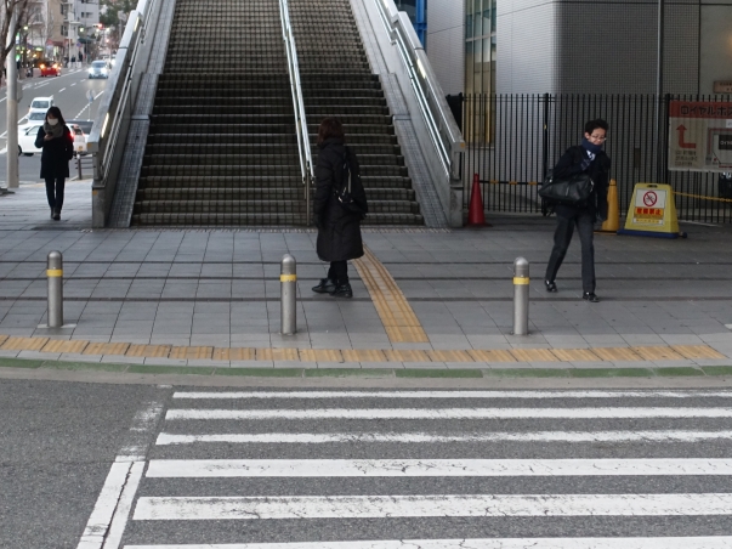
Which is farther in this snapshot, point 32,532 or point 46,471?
point 46,471

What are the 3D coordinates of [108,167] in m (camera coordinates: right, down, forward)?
(-3.95, -1.65, 20.75)

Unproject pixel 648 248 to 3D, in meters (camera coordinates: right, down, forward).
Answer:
(3.91, -0.36, 18.86)

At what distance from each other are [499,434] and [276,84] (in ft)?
59.5

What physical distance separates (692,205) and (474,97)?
461 cm

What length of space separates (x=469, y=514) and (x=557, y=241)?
25.9 ft

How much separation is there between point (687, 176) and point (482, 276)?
474 inches

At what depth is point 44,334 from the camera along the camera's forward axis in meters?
11.9

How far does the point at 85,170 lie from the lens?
50.5 meters

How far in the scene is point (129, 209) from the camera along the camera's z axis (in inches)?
810

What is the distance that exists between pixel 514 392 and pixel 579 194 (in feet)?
13.8

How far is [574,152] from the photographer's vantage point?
13.9 m

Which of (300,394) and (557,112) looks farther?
(557,112)

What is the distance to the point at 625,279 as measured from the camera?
51.1 ft

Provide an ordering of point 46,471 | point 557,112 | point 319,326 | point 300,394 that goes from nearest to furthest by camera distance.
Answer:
point 46,471
point 300,394
point 319,326
point 557,112

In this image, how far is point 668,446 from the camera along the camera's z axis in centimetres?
817

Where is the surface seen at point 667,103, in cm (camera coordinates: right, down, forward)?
(543, -308, 2459)

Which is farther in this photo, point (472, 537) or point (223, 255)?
point (223, 255)

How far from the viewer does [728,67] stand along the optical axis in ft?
88.6

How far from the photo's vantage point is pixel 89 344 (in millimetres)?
11457

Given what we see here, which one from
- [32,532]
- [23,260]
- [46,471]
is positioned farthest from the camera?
[23,260]

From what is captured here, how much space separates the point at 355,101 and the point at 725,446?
1744 cm

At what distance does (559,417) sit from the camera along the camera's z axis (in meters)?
9.03
